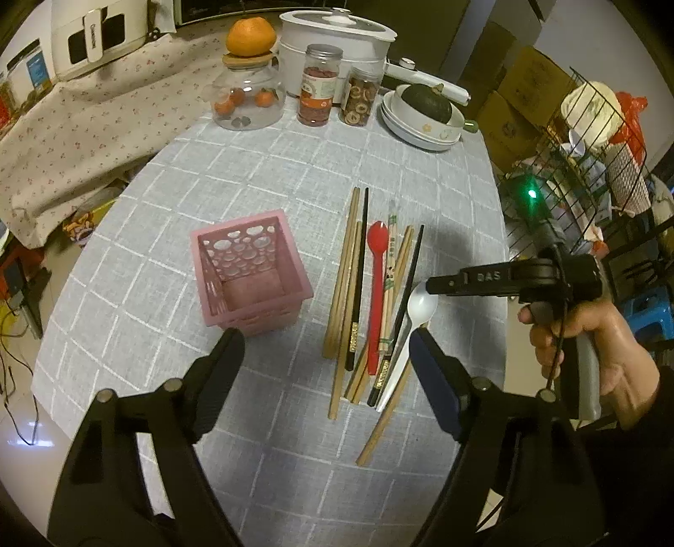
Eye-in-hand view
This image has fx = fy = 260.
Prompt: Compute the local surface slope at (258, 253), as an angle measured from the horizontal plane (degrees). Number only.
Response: 88

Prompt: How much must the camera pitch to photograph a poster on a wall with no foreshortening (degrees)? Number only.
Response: 63

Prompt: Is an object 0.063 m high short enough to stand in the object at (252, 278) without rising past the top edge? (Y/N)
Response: Y

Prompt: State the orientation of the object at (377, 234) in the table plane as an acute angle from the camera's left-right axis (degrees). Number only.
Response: 88

